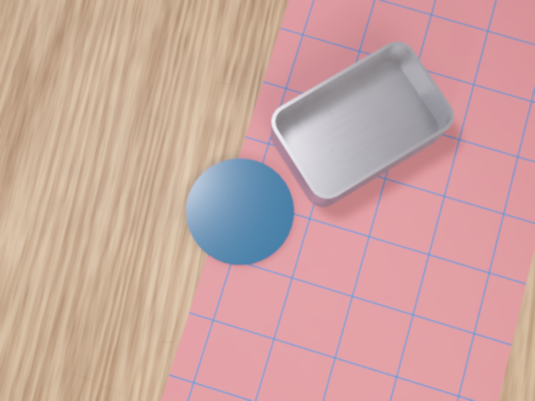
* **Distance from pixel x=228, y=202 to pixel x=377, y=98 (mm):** 164 millimeters
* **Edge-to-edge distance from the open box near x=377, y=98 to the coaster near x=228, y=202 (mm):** 9 millimeters
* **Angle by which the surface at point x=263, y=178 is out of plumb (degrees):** 90 degrees
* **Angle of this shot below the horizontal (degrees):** 80 degrees
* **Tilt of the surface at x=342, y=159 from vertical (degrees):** 90 degrees
